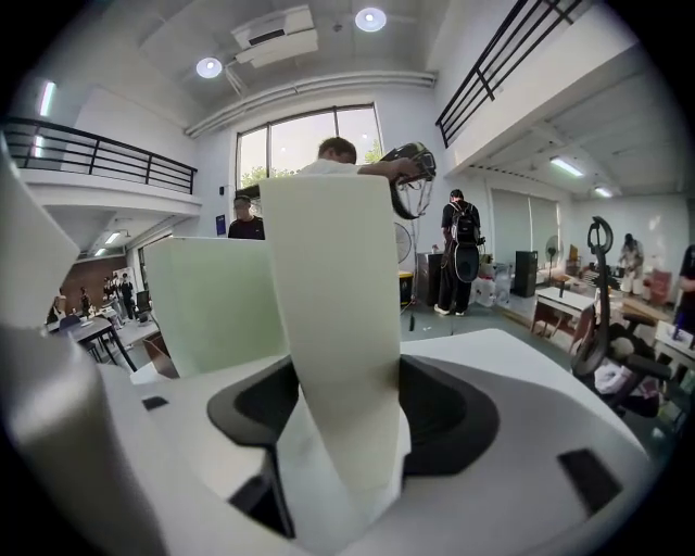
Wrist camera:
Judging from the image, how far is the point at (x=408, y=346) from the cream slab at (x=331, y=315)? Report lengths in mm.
Approx. 448 mm.
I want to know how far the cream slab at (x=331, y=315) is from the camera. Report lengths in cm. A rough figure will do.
Approx. 7 cm.
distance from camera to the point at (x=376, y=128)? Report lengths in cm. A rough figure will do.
Approx. 290 cm.
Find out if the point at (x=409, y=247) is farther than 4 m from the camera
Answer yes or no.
No.
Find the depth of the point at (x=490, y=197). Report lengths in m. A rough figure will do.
Approx. 2.65 m.
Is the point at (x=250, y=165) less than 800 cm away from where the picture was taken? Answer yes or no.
Yes.
